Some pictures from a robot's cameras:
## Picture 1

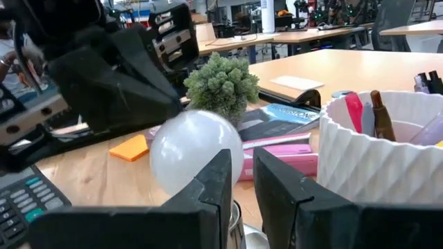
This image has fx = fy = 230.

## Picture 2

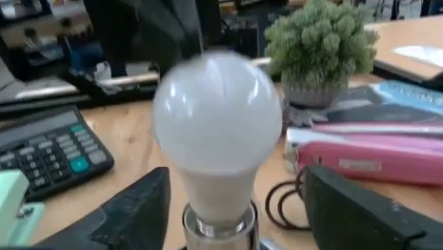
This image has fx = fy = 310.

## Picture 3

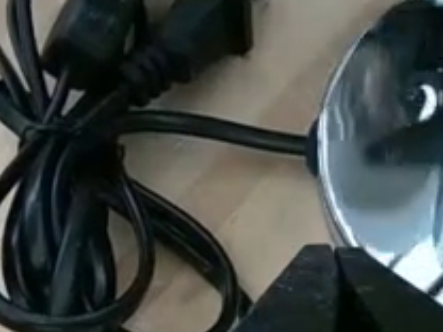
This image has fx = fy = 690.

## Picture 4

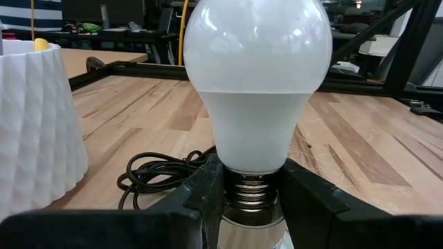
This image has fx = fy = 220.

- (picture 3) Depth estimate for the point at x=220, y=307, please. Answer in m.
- ~0.158 m.
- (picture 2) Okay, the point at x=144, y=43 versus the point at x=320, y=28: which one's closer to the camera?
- The point at x=144, y=43.
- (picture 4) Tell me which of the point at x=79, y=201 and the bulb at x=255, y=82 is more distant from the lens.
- The point at x=79, y=201.
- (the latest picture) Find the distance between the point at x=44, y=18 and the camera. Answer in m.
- ~1.881 m.
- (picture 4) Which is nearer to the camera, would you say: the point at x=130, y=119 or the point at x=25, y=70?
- The point at x=25, y=70.
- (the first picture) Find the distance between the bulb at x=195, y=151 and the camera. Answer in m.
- ~0.123 m.
